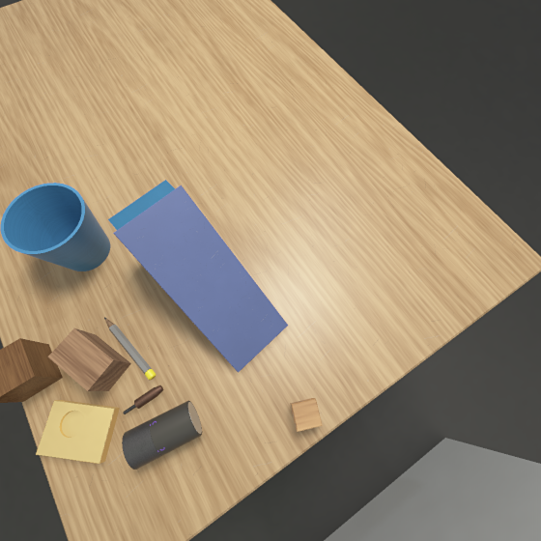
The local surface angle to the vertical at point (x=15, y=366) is 90 deg.
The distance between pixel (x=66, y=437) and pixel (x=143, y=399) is 2.9 in.
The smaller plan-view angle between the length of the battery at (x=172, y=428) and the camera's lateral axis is 26 deg.
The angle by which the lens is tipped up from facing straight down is 21 deg.
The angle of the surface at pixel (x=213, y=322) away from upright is 56 deg.
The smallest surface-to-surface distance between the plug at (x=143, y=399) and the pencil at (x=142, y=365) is 0.3 in.
